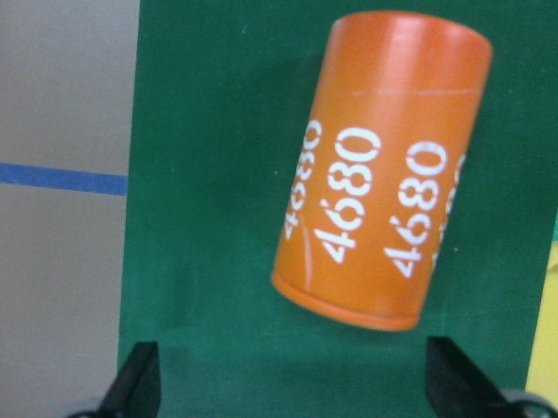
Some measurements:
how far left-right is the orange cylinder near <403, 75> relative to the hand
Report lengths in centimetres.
Right: 2.8 centimetres
